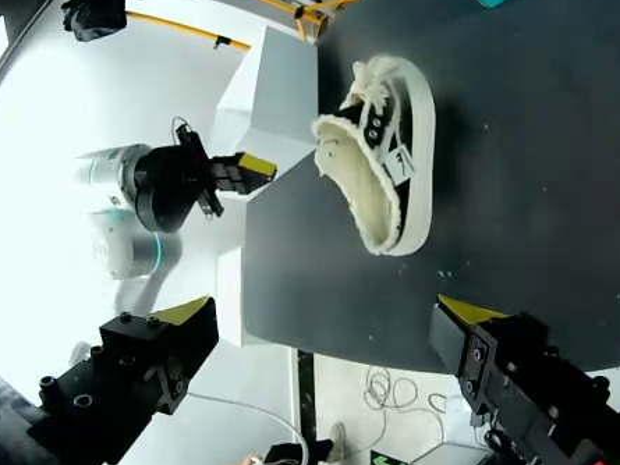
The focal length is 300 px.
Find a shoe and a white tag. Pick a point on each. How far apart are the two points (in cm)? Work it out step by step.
Shoe: pixel (375, 144), depth ≈ 29.5 cm
White tag: pixel (397, 162), depth ≈ 30.2 cm
Offset in the image plane ≈ 3.0 cm
Depth offset = 30.2 - 29.5 = 0.7 cm
Total distance = √(offset in the image plane² + depth offset²) = √(3.0² + 0.7²) = 3.1 cm
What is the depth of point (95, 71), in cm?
130.6
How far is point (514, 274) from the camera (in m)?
0.221
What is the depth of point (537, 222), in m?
0.212
